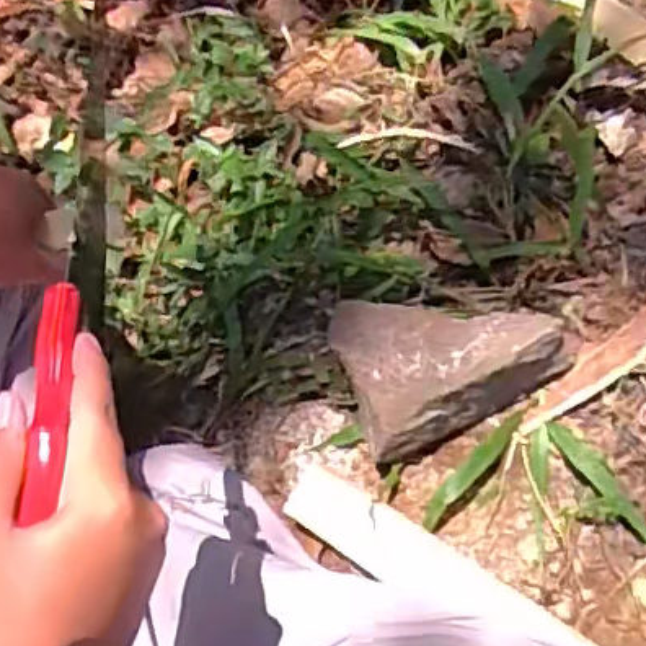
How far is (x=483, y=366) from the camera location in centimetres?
67.1

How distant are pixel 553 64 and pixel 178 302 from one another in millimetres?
400

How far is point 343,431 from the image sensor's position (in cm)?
74.6

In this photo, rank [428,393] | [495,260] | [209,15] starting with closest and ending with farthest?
[428,393] → [495,260] → [209,15]

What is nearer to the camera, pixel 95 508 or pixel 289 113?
pixel 95 508

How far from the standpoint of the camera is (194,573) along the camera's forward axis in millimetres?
637

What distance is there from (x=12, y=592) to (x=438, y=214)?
521mm

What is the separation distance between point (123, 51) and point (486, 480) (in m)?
0.94

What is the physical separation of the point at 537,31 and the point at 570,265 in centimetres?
23.5

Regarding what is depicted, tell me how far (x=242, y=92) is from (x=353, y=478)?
460 millimetres

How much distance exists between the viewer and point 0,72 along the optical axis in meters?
1.35

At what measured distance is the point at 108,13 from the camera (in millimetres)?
1382

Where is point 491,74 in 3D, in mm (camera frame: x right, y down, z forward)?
(152, -224, 826)

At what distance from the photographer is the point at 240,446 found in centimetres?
78.7

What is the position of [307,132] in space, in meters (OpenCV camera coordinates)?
(-0.015, -0.188, 0.905)

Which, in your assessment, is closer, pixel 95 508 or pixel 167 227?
pixel 95 508

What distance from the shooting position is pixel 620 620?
2.216 ft

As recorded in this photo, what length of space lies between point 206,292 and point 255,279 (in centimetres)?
4.6

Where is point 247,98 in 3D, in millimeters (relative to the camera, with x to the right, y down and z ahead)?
(-82, -242, 988)

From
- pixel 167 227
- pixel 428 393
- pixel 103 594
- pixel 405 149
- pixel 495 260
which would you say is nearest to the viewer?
pixel 103 594

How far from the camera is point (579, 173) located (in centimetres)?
77.0

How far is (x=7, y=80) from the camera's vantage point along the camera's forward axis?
1328 millimetres
